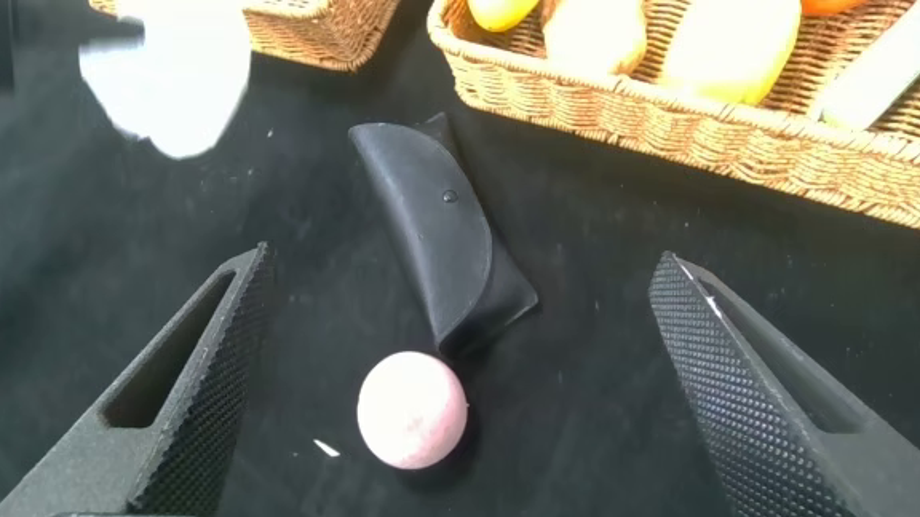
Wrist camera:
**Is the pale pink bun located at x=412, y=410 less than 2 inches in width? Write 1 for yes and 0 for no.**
0

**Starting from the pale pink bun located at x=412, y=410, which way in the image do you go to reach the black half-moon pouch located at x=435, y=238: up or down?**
Up.

